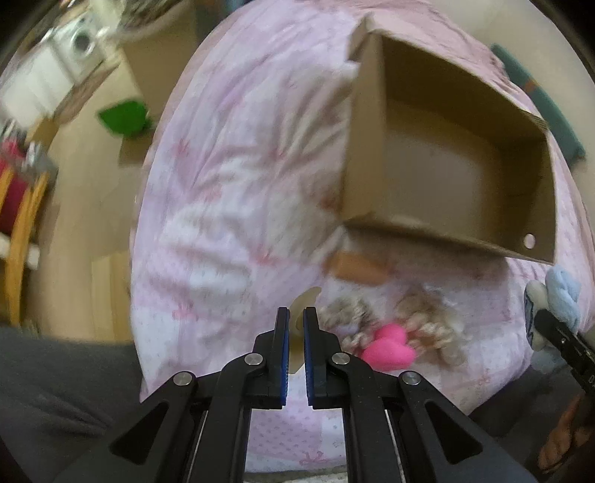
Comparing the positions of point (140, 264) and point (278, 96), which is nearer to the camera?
point (140, 264)

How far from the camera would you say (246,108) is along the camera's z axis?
265 millimetres

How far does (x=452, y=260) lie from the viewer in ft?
0.79

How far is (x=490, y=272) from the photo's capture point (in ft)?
0.78

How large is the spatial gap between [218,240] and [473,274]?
30.9cm

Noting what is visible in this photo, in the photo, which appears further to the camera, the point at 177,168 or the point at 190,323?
the point at 177,168

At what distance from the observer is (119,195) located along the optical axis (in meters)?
0.74

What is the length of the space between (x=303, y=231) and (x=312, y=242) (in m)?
0.01

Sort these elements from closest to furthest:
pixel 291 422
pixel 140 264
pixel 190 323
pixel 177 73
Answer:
pixel 291 422, pixel 190 323, pixel 140 264, pixel 177 73

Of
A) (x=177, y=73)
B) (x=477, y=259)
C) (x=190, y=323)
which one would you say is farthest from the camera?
(x=177, y=73)

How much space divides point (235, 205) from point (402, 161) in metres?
0.21

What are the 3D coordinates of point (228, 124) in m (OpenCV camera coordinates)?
(-0.088, -0.151, 0.260)

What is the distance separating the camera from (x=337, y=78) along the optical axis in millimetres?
325

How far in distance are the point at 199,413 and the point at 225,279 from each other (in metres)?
0.15

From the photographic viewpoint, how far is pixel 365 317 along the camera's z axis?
7.56 inches

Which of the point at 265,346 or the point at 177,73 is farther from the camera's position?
the point at 177,73

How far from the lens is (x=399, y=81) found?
20.3 cm

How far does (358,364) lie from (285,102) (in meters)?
0.32

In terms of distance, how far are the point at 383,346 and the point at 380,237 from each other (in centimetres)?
11.9

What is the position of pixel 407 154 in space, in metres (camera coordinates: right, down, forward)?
(0.140, -0.113, 0.255)

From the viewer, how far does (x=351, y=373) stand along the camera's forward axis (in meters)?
0.07

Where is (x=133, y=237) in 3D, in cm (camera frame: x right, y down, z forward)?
(-20.4, -0.8, 23.4)

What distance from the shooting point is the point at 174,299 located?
0.18m
